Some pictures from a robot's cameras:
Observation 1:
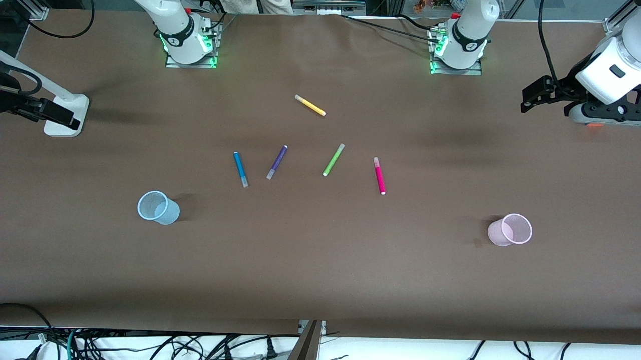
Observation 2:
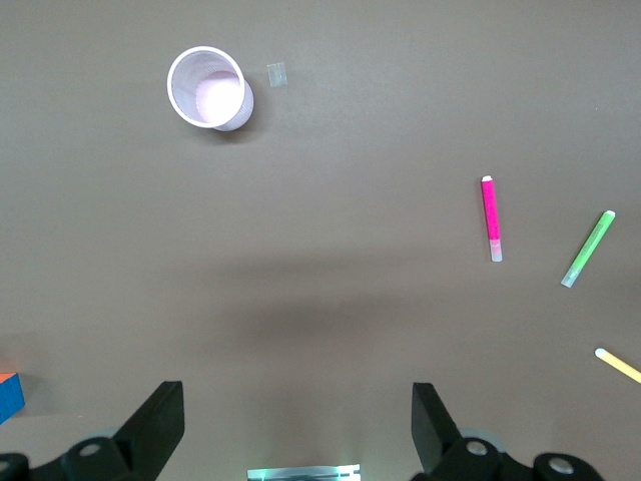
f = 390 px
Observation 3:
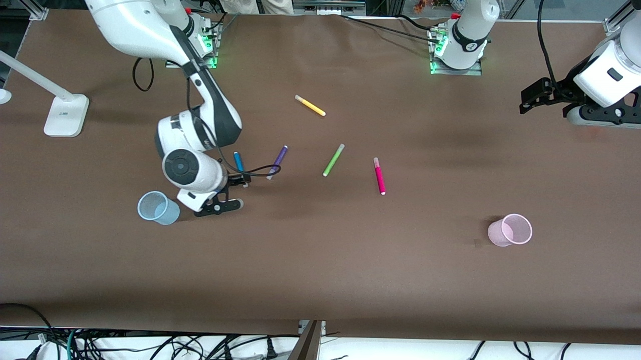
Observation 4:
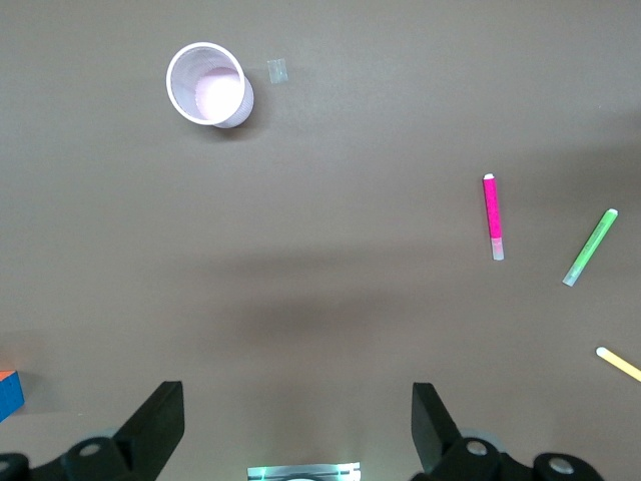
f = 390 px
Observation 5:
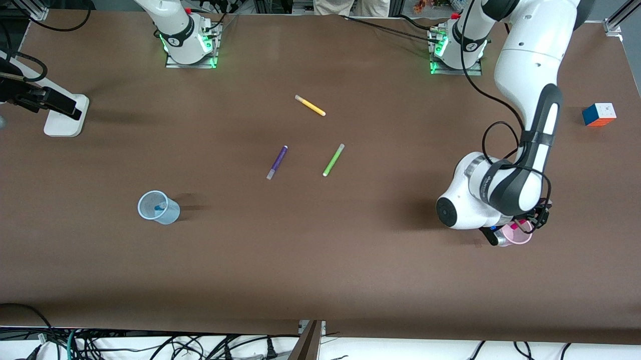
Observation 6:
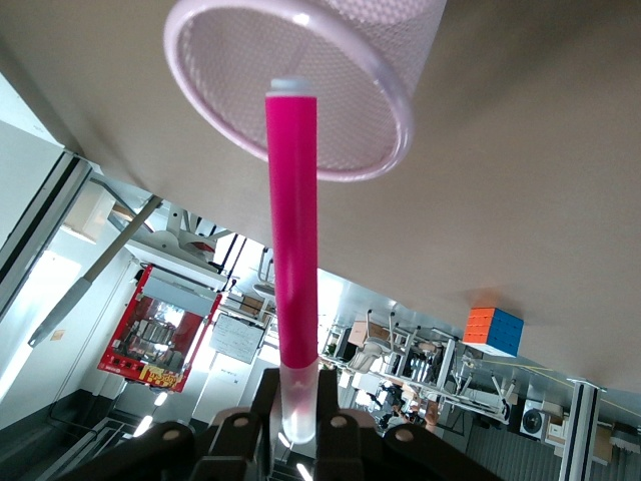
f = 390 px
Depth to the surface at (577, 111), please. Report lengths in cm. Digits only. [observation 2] 56.0
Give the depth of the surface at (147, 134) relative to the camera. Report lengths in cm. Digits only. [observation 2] 54.8
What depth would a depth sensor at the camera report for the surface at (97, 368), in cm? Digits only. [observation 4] 61.8
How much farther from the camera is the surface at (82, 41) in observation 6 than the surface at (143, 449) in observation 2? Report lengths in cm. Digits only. 19.3
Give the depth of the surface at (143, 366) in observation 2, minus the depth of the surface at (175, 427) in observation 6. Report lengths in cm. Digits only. 51.0
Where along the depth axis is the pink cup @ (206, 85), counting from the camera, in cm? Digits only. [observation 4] 53.2
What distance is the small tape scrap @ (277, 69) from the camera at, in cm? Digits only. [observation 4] 53.1
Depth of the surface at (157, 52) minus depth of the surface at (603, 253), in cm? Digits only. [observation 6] -4.5
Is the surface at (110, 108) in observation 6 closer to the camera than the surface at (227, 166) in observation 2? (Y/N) Y
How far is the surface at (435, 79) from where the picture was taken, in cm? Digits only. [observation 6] 22.3
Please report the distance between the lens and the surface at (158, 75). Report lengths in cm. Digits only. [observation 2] 53.3
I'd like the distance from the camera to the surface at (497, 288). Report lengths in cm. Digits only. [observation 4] 61.1
